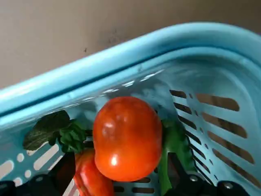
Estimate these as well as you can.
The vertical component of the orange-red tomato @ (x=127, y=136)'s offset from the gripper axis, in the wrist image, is 2.4cm up.
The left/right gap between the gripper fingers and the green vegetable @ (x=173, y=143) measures 5.8cm to the right.
